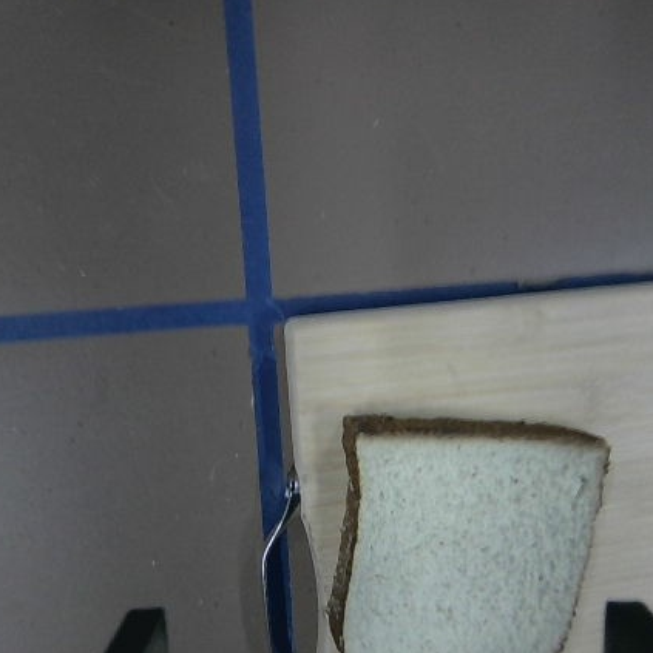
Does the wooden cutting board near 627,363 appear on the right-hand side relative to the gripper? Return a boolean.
True
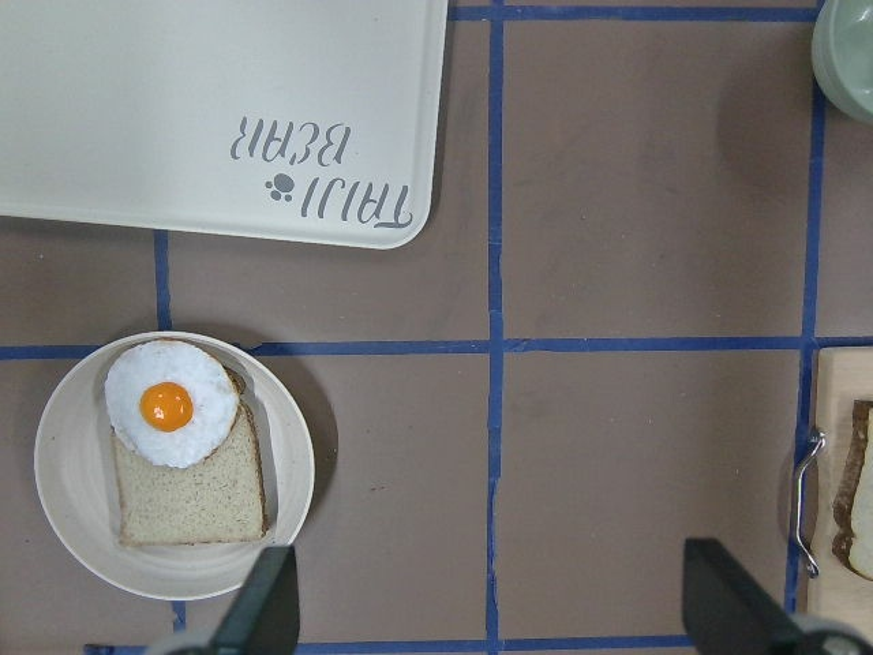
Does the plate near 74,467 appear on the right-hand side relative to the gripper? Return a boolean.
False
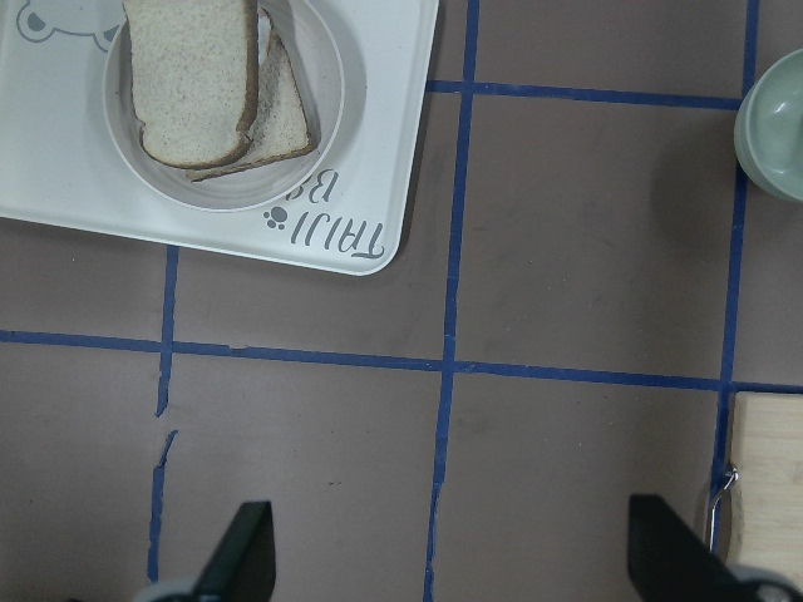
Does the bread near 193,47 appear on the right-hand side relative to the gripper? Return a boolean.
False
